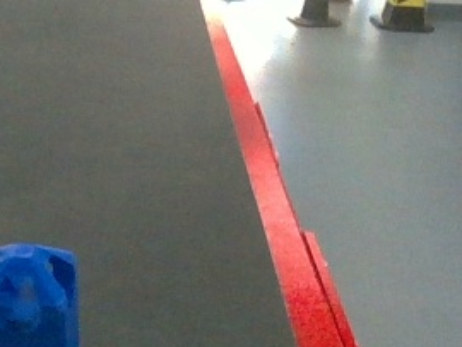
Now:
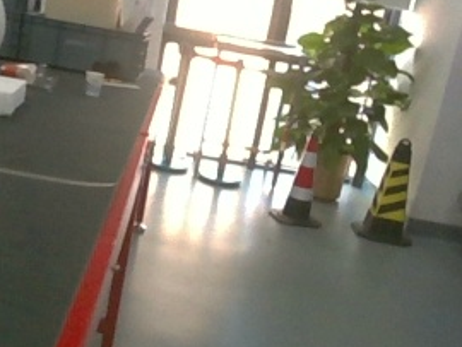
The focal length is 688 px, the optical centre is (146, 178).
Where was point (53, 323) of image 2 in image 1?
[203, 73]
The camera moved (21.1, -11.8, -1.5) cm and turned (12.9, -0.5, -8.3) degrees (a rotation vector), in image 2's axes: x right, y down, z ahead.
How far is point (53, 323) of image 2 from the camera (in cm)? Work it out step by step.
Same point in image 1: (203, 73)
Lens distortion: small
Corrected for the turn = (203, 73) rotated by (-12.9, 0.5, 8.3) degrees = (212, 238)
Parallax in x = 212 - 53 = 159 px
Pixels from centre = 212 - 146 = 66 px
Depth = (focal length · move right - pixels from centre · move ahead) / parallax = (688 · 21.1 - 66 · (-1.5)) / 159 = (14516.8 - (-99)) / 159 = 14615.8 / 159 = 91.9 cm
